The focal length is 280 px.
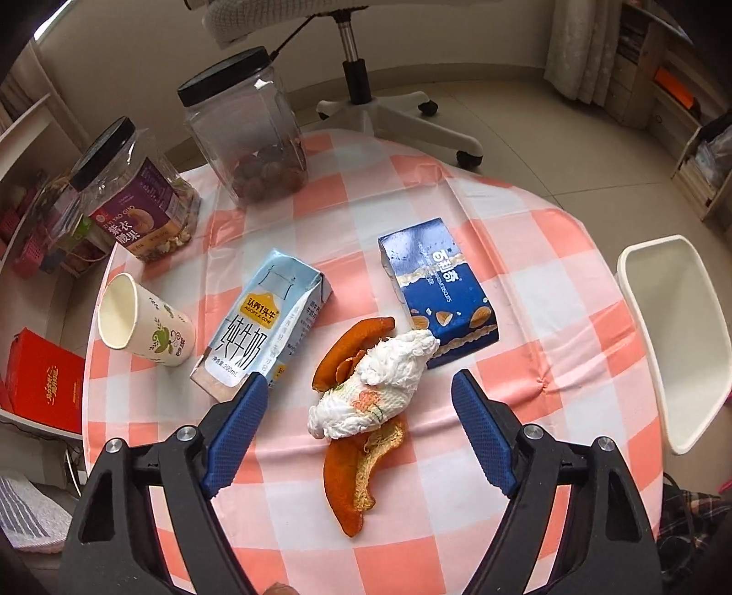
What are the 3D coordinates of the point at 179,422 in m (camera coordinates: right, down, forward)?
(-0.160, 0.105, 0.196)

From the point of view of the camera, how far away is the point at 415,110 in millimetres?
778

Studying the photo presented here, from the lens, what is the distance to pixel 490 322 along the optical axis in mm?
179

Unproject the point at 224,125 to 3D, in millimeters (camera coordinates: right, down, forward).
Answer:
(-123, -161, 197)

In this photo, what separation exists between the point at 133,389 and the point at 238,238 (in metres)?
0.203

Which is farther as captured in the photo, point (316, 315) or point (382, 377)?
point (316, 315)

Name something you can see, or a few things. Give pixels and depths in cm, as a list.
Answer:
- crumpled tissue (380,389): 15.3 cm
- checked tablecloth (526,256): 20.7 cm

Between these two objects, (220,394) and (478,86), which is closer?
(220,394)

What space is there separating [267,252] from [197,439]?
8.25 inches

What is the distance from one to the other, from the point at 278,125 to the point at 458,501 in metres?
0.342

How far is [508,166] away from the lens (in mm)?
613

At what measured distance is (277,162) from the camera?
0.258 metres

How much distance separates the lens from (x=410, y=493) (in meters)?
0.152

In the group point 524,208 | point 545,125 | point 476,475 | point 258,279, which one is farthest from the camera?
point 545,125

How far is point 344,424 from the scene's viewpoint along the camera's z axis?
15.0 centimetres

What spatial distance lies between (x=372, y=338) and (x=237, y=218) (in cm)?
20.8

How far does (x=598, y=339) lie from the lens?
16.6 centimetres

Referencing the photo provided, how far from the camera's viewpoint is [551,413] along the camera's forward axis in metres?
0.154
